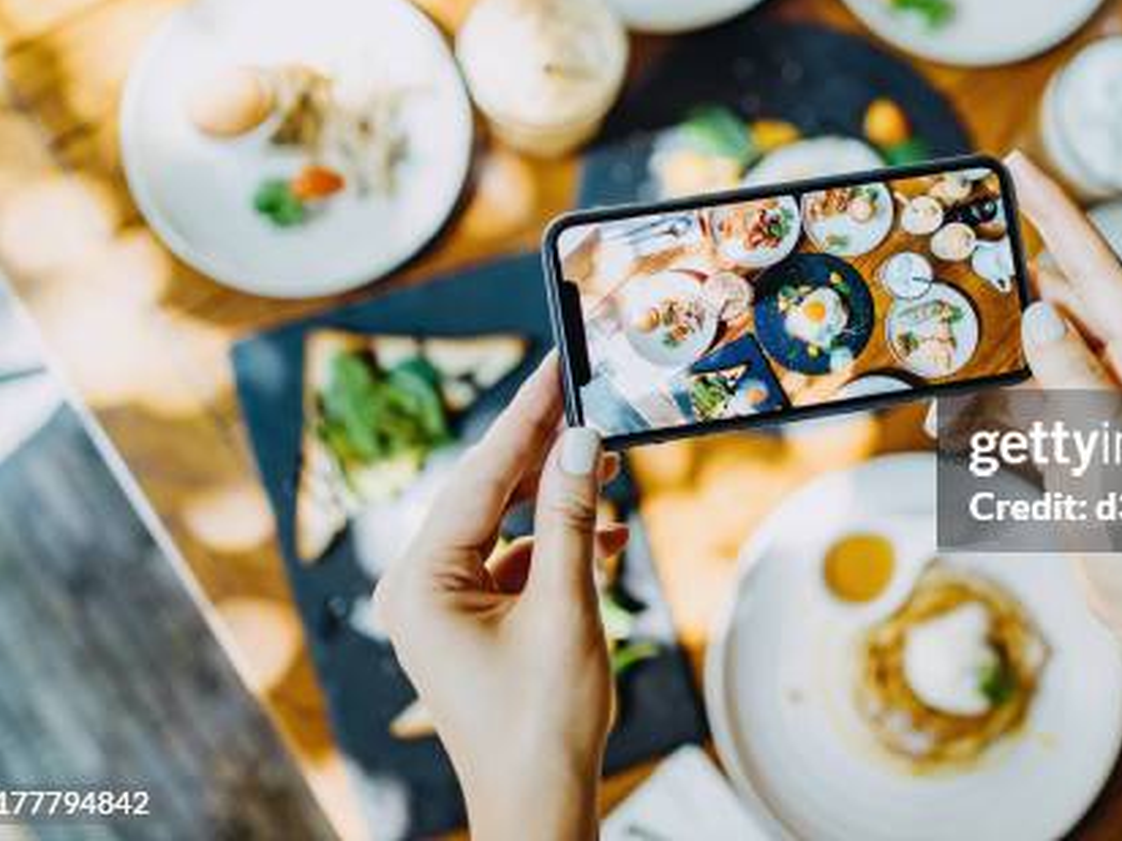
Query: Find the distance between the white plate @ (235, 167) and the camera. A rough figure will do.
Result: 4 feet.
